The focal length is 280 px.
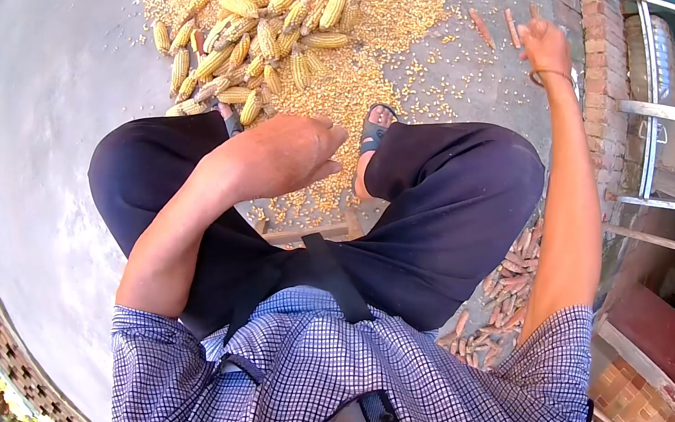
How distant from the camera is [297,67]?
0.59 m

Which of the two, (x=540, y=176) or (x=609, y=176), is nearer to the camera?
(x=540, y=176)

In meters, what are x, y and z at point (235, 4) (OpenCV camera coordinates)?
(-0.238, -0.446, 0.465)

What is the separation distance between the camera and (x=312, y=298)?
0.34m

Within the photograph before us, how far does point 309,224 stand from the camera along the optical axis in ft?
2.56

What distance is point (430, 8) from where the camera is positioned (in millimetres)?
577

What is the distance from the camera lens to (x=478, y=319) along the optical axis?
98.9 centimetres

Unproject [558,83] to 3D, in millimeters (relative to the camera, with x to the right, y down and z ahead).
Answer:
(266, -151, 236)

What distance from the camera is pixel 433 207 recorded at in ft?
1.11

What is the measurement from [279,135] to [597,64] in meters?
1.15

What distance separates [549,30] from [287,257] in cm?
50.8

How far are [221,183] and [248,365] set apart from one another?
0.507 feet

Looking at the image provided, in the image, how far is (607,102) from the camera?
59.1 cm

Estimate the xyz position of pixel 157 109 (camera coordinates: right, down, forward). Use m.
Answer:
(-0.499, -0.261, 0.616)

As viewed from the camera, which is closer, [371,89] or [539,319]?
[539,319]

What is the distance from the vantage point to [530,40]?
26.3cm

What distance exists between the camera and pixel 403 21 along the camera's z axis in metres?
0.59

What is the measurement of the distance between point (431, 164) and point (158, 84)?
28.33 inches

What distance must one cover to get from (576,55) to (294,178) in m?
1.13

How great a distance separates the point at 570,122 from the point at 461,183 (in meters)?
0.16
